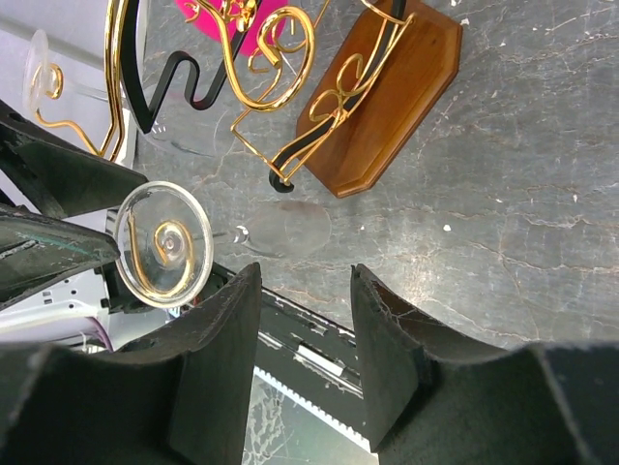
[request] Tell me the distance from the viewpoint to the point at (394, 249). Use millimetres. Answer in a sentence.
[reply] Relative to the camera, the point at (394, 249) sits at a depth of 420 millimetres.
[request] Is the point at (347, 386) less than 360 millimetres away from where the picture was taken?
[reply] no
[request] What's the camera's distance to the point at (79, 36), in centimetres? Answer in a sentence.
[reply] In this image, the depth of the point at (79, 36) is roughly 66 centimetres.
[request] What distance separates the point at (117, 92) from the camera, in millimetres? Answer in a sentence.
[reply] The distance from the camera to the point at (117, 92) is 235 millimetres.
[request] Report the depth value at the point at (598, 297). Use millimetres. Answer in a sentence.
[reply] Measured from the camera, the point at (598, 297) is 310 millimetres away.
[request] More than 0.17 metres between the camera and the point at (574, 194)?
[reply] yes
